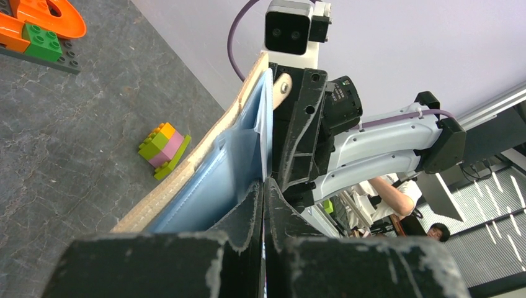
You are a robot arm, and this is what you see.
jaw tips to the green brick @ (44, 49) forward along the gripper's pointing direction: 21.1 cm
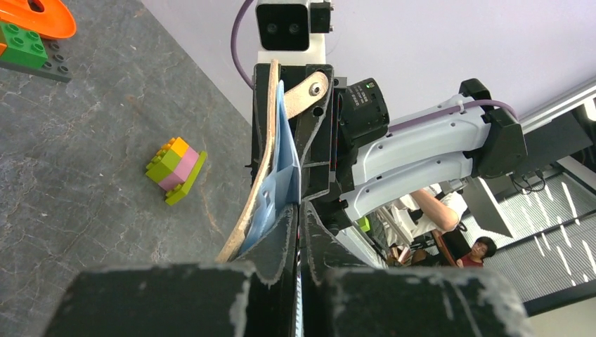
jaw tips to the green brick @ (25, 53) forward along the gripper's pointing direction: 19.4 cm
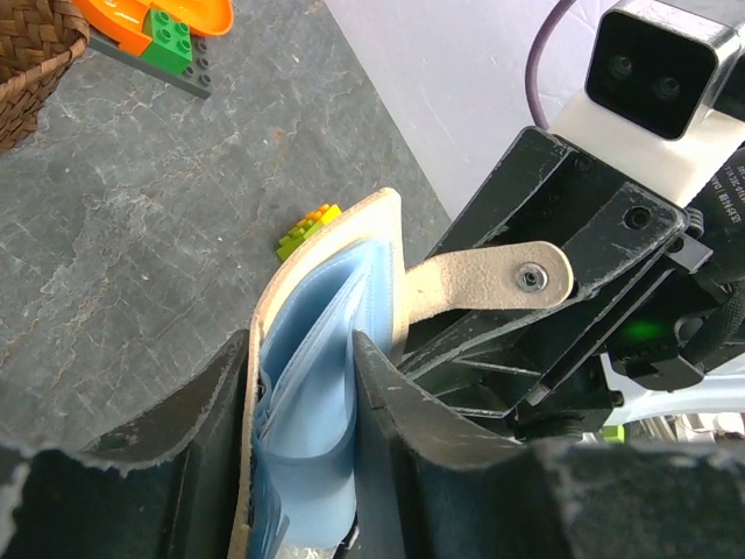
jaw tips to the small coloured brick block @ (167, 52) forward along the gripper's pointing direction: 26.2 cm
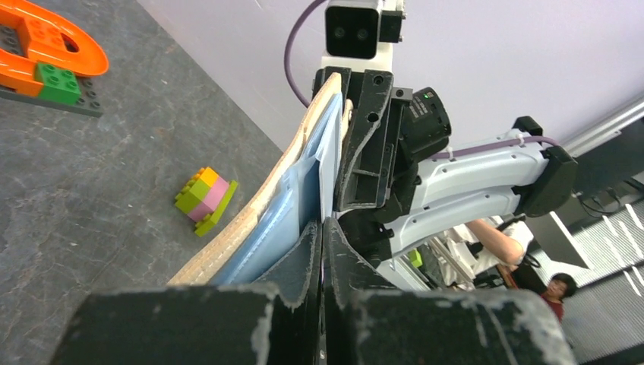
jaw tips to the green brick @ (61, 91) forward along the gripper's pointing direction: 20.2 cm
